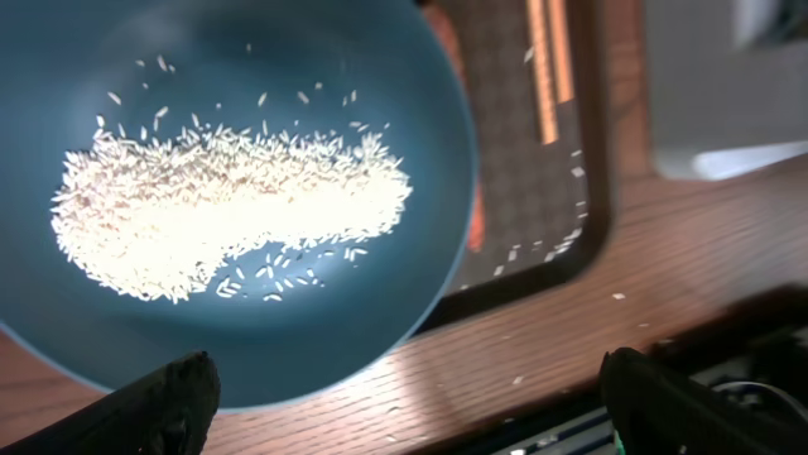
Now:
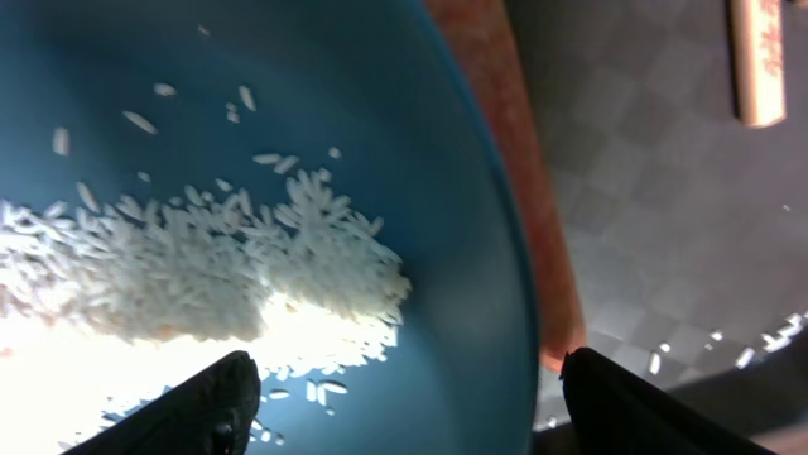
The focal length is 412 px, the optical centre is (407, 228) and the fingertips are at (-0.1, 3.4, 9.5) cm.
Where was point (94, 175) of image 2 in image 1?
[272, 117]
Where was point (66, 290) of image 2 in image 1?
[243, 171]
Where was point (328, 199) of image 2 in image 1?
[379, 147]
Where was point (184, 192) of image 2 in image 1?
[314, 133]
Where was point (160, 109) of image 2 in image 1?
[312, 94]
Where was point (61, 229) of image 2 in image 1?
[245, 141]
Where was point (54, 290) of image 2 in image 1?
[237, 170]
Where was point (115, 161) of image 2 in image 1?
[285, 113]
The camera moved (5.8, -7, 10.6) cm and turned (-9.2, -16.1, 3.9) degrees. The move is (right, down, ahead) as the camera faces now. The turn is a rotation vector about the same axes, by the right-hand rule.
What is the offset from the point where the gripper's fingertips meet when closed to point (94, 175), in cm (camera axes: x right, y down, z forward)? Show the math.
In image 1: (272, 117)
Lens distortion: small
Without the rotation = (272, 117) rotated by (9.2, 16.1, -3.9) degrees = (379, 56)
Parallax in x = 379 − 94 = 285 px
Pixels from centre = 379 − 407 = -28 px
Depth = (focal length × move right − pixels from centre × move ahead) ÷ parallax = (412 × 5.8 − (-28) × 10.6) ÷ 285 = (2389.6 − (-296.8)) ÷ 285 = 2686.4 ÷ 285 = 9.4 cm
Right of the camera = (x − centre x) × depth ÷ focal length = (94 − 407) × 9.4 ÷ 412 = -7.1 cm
Down from the camera = (y − centre y) × depth ÷ focal length = (175 − 228) × 9.4 ÷ 412 = -1.2 cm
From the fingertips = (right, down, depth) − fingertips = (-7.1, -1.2, 9.4) − (-0.1, 3.4, 9.5) = (-7.0, -4.6, -0.1) cm
Would closing now pinch that exact spot? no
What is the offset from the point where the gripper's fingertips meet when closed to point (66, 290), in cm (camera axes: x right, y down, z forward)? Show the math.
In image 1: (243, 171)
Lens distortion: small
Without the rotation = (243, 171) rotated by (9.2, 16.1, -3.9) degrees = (358, 115)
Parallax in x = 358 − 66 = 292 px
Pixels from centre = 358 − 407 = -49 px
Depth = (focal length × move right − pixels from centre × move ahead) ÷ parallax = (412 × 5.8 − (-49) × 10.6) ÷ 292 = (2389.6 − (-519.4)) ÷ 292 = 2909 ÷ 292 = 10.0 cm
Right of the camera = (x − centre x) × depth ÷ focal length = (66 − 407) × 10.0 ÷ 412 = -8.3 cm
Down from the camera = (y − centre y) × depth ÷ focal length = (290 − 228) × 10.0 ÷ 412 = 1.5 cm
From the fingertips = (right, down, depth) − fingertips = (-8.3, 1.5, 10.0) − (-0.1, 3.4, 9.5) = (-8.2, -1.9, 0.5) cm
Would closing now pinch that exact spot? no
